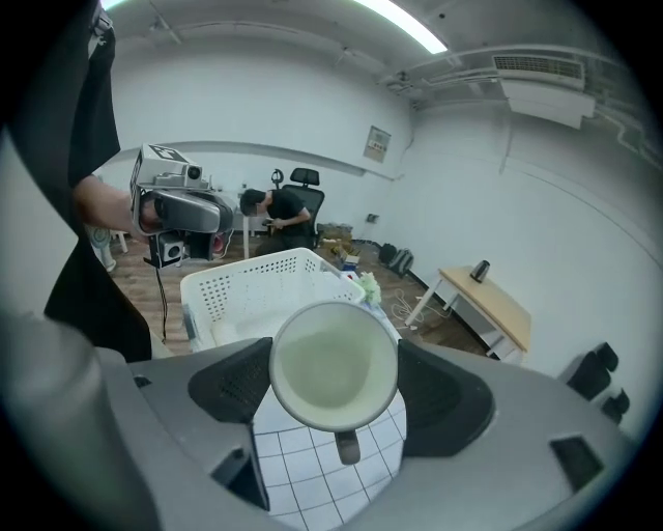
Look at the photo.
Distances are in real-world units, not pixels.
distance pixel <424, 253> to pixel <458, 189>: 1.146m.
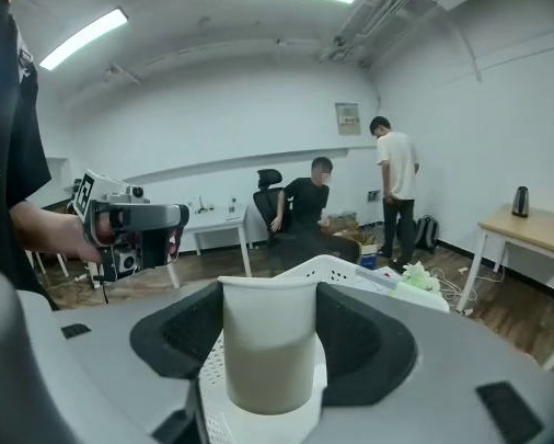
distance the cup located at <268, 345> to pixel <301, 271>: 0.257m.
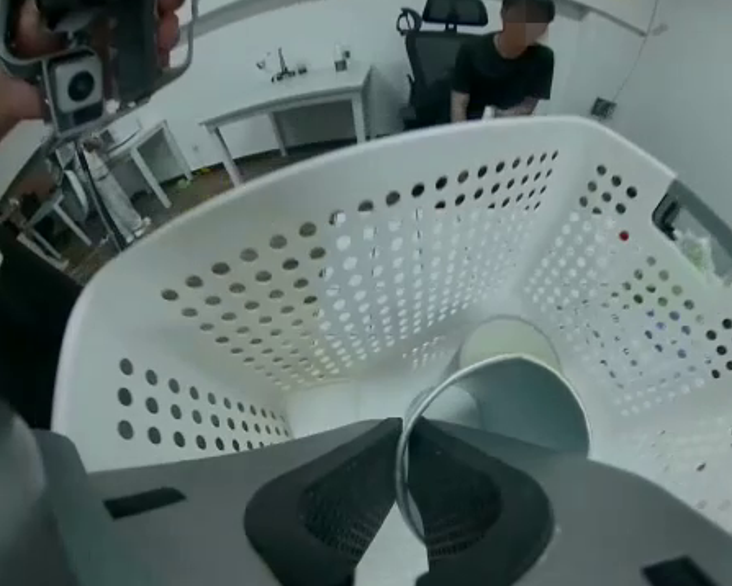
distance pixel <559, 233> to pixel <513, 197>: 0.083m.
